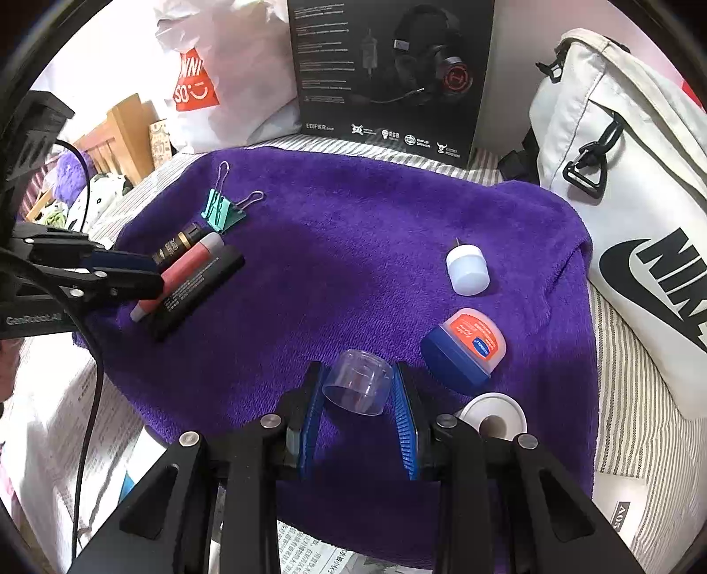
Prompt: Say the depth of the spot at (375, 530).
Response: 3.3 in

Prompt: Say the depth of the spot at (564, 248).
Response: 5.3 in

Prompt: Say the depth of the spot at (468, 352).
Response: 4.4 in

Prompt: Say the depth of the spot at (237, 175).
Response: 8.4 in

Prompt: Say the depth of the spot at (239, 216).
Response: 7.6 in

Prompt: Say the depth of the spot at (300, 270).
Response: 6.5 in

